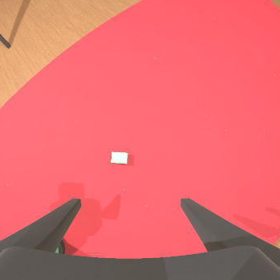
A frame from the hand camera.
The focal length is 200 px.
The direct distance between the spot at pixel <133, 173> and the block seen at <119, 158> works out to 4.5 centimeters.
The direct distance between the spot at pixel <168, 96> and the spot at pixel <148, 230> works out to 29.8 centimeters.
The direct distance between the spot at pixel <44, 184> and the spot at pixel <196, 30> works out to 54.9 centimeters.
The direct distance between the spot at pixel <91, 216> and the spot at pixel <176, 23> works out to 53.0 centimeters.
